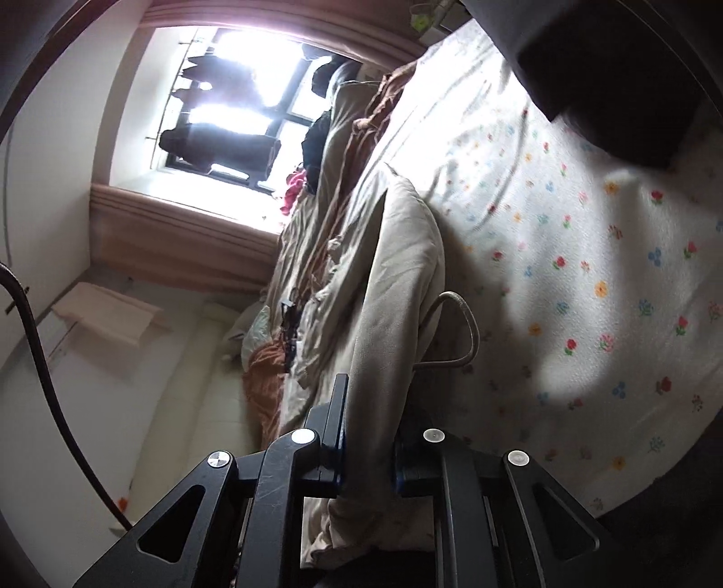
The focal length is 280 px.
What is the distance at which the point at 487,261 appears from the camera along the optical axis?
0.18 m

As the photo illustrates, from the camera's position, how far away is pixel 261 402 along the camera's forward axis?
118.6cm

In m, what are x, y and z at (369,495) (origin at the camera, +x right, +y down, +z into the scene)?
(0.001, 0.065, 0.083)

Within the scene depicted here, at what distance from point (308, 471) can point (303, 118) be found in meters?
2.75

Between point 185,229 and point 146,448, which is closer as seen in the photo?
point 146,448

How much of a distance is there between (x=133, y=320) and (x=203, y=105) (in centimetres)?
168.2

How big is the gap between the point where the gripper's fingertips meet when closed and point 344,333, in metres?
0.31

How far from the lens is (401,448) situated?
78 mm

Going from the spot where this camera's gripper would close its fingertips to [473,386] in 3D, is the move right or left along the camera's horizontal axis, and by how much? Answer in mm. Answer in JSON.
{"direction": "right", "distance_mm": 64}

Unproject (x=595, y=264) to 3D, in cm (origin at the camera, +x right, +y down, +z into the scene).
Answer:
(10.4, -2.1, 9.2)

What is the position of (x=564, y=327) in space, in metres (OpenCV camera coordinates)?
(0.095, 0.008, 0.109)

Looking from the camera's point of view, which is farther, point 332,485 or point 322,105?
point 322,105

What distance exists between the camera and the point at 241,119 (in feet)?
6.16

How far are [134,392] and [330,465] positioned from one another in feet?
6.22

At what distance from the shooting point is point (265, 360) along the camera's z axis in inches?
48.85

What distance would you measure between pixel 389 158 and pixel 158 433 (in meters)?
1.61

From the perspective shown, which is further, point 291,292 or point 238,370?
point 238,370

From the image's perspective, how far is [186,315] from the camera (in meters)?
1.93

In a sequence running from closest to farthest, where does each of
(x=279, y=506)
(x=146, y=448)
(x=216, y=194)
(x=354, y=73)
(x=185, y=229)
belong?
1. (x=279, y=506)
2. (x=146, y=448)
3. (x=354, y=73)
4. (x=185, y=229)
5. (x=216, y=194)

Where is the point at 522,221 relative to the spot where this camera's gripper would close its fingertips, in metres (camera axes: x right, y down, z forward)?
(0.099, -0.094, 0.023)

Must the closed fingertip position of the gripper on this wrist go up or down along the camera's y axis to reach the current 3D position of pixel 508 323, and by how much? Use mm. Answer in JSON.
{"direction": "up", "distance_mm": 30}

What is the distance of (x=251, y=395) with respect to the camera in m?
1.25

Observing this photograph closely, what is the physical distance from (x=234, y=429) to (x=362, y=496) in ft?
4.83

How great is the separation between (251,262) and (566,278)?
1.95 meters

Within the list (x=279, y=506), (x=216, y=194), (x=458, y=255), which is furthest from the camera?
(x=216, y=194)

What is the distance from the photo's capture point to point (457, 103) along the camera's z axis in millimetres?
284

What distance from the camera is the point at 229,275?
184.6 cm
